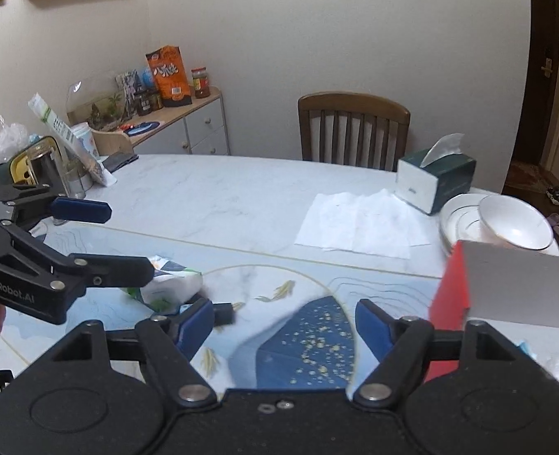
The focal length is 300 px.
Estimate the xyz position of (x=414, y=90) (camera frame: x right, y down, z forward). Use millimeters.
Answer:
(526, -538, 1033)

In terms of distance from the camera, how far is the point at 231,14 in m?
1.052

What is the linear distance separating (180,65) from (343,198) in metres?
0.928

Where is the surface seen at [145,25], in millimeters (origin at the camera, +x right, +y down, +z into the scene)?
(-635, -955, 1119)

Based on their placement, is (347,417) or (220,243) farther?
(220,243)

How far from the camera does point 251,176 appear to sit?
0.630 metres

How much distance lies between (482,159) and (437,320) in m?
1.140

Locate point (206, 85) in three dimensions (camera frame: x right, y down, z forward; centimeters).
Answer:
(-32.3, -62.2, 122.4)

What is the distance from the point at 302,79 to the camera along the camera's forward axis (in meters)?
1.151

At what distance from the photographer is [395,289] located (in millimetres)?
361

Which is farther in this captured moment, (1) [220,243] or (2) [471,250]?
(1) [220,243]

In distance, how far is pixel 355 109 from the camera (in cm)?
111.4

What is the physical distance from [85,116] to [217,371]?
0.990 metres

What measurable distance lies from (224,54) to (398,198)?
3.469 ft

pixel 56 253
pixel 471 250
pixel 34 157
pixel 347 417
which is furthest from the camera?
pixel 34 157

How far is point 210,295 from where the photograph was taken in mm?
378

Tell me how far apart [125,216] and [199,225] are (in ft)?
0.568

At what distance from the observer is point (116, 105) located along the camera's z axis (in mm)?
981

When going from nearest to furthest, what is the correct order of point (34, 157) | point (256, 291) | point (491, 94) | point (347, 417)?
point (347, 417), point (256, 291), point (34, 157), point (491, 94)

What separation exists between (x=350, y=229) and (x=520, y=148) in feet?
9.562

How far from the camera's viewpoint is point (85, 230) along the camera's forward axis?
52.3 cm

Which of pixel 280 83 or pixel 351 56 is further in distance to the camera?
pixel 280 83

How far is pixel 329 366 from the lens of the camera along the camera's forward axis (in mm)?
287
